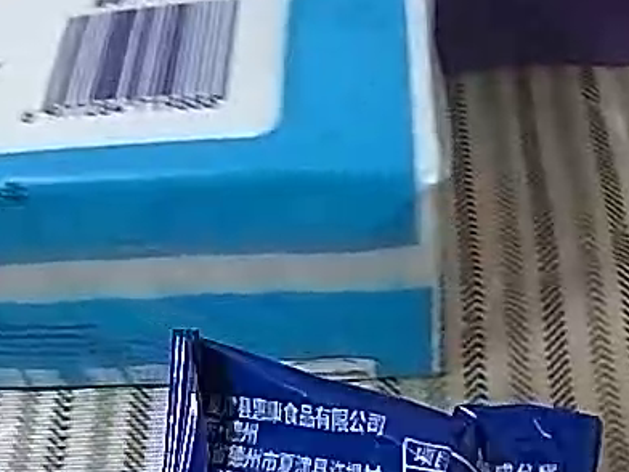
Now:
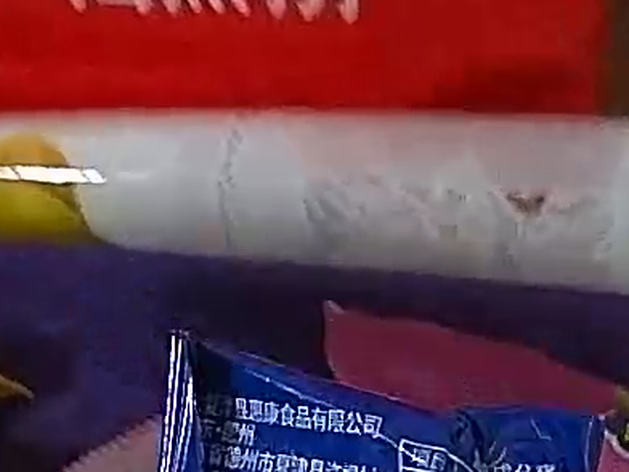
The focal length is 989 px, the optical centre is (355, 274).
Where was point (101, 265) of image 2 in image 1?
out of view
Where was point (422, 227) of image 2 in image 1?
out of view
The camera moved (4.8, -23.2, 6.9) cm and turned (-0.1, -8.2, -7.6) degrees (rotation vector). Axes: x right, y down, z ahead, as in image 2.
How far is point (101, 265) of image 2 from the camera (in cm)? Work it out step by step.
Same point in image 1: out of view, so can't triangulate
Depth: about 27.5 cm
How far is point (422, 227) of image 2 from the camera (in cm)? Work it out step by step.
Same point in image 1: out of view, so can't triangulate
Depth: about 24.7 cm
